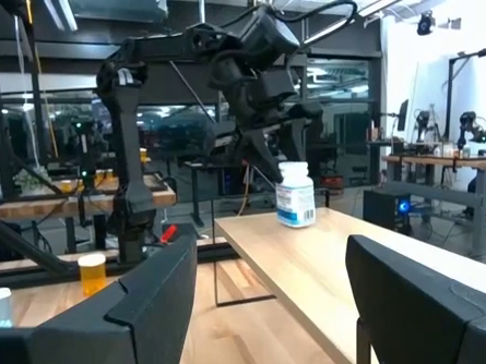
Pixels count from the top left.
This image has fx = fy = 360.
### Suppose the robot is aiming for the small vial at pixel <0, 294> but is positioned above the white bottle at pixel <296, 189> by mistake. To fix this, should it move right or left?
Left.

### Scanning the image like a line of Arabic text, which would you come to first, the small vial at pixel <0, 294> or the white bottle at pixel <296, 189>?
The white bottle.

